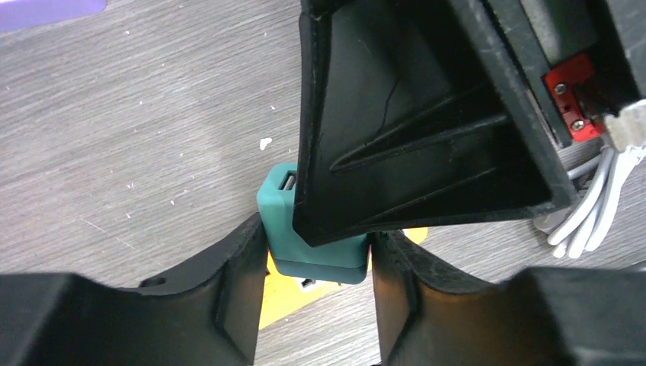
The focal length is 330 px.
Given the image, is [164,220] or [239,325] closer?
[239,325]

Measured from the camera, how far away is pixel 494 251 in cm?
25.8

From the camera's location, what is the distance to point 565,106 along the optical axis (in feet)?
0.213

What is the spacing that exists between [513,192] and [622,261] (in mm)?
284

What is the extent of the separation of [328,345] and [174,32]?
266mm

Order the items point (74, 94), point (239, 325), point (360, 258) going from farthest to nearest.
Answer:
point (74, 94), point (360, 258), point (239, 325)

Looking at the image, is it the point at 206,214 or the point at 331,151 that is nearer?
the point at 331,151

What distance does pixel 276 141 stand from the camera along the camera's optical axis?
9.82 inches

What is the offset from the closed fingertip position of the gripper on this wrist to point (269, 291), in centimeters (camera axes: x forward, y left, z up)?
(7.1, 3.3, -5.4)

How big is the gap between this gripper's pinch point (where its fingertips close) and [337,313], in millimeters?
134

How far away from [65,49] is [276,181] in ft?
0.757

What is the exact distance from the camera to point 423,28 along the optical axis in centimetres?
6.4

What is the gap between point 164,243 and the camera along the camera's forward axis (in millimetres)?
248

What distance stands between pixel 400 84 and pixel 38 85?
28.9cm

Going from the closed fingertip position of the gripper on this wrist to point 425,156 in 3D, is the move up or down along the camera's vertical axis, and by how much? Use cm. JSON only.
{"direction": "up", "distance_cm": 2.5}

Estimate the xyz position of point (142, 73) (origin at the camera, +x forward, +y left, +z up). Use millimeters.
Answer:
(244, 135, 84)

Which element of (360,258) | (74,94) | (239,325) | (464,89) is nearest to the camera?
(464,89)

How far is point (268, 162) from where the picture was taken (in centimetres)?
25.0

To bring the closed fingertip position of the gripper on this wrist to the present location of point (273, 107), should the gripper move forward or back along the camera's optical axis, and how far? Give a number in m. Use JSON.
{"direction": "forward", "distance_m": 0.099}

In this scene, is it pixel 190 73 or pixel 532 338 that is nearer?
pixel 532 338

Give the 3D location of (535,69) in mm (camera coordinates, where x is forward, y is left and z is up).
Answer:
(60, -39, 21)

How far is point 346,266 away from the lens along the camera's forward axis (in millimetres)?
129

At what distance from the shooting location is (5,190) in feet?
0.795

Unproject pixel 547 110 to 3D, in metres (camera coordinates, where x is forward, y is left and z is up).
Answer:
(0.065, -0.045, 0.015)

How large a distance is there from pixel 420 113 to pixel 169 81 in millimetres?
228

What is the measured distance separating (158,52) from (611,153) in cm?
35.6

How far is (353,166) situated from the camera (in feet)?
0.286
